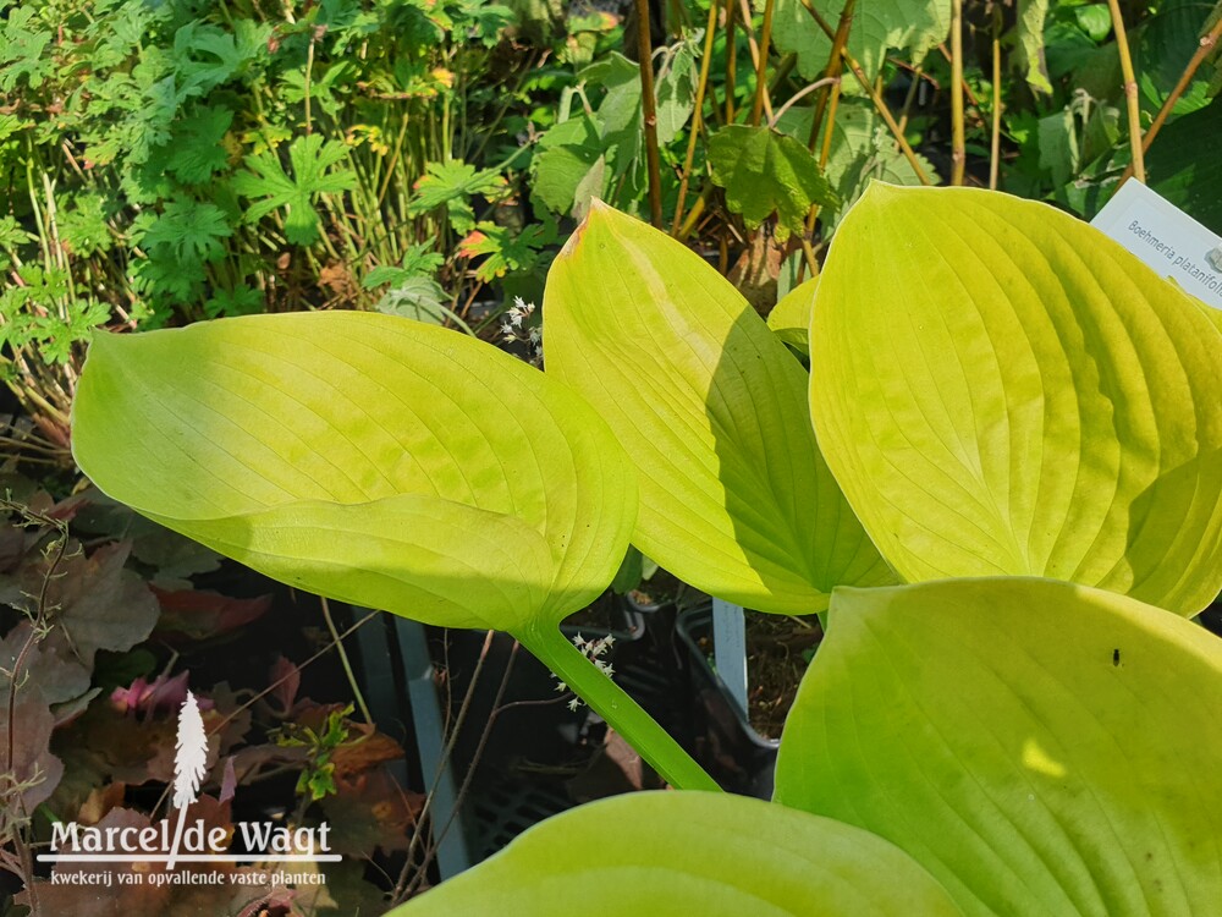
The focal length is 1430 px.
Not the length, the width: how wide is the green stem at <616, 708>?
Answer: 1.0 cm.
